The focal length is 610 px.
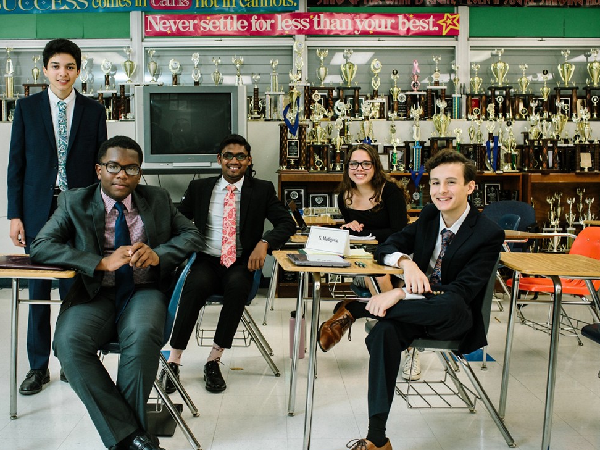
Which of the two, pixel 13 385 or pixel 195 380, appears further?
pixel 195 380

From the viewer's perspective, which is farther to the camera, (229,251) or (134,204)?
(229,251)

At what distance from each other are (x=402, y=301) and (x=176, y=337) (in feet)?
3.83

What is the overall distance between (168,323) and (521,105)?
497cm

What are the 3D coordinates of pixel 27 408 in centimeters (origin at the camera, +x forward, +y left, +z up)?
(276, 126, -85)

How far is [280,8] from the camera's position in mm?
6061

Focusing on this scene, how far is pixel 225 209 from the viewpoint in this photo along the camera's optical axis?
3325 millimetres

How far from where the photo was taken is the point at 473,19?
20.4ft

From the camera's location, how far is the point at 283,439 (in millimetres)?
2499

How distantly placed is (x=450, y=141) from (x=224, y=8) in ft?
8.46

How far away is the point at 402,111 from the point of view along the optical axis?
6143 mm

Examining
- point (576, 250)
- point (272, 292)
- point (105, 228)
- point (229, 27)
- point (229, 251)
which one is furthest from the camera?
point (229, 27)

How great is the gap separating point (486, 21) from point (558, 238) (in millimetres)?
2277

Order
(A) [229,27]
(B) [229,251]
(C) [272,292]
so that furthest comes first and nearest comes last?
(A) [229,27] > (C) [272,292] > (B) [229,251]

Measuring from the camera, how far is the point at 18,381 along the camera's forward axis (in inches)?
123

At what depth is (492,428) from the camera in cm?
264

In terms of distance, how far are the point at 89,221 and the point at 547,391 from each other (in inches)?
72.9

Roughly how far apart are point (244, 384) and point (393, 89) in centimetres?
385

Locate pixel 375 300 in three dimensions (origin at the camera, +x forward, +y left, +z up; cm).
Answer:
(227, -28, -28)

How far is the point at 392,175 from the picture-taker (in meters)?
5.84

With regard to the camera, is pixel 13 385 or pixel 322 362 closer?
pixel 13 385

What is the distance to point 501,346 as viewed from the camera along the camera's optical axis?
401 centimetres

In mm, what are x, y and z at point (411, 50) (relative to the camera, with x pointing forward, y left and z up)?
(6298, -1134, 1777)
